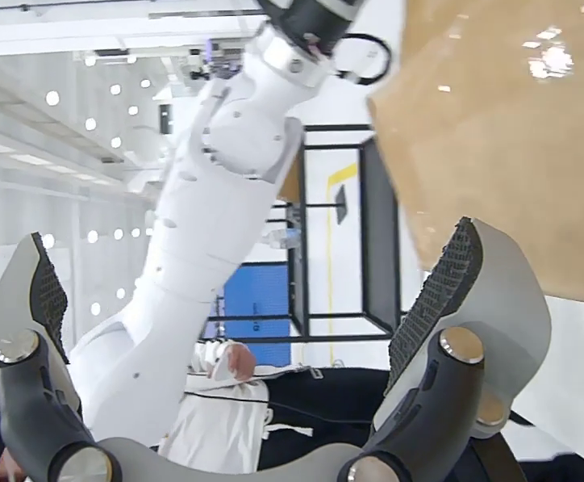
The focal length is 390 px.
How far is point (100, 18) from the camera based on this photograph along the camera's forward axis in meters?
2.92

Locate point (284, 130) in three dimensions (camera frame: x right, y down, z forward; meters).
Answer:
(-0.011, -0.106, 0.369)

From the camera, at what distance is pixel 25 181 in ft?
16.88

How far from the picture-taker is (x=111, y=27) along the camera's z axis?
301.6 cm

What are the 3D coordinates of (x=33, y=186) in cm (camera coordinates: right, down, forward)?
(-391.3, -80.5, 531.6)

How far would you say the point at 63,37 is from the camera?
3056 millimetres

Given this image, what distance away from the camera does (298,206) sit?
4.466 ft

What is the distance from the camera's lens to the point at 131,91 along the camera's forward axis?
615.1 centimetres

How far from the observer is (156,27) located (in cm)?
313.5

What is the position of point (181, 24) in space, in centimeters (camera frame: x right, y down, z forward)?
(-98.7, -189.4, 316.0)

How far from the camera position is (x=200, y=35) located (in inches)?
132.06

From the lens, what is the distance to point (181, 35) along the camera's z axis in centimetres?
330.4
